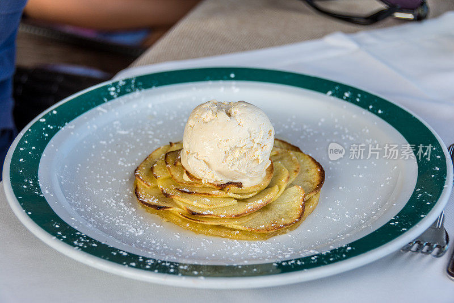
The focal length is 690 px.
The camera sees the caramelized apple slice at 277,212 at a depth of 434 mm.
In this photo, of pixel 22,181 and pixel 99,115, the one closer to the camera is pixel 22,181.
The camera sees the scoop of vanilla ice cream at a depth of 445 mm.
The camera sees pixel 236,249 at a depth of 407 mm.
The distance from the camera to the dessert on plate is 456 mm.
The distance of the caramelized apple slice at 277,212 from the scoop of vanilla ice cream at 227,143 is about 54 mm.
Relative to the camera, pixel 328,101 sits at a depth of 556 mm.
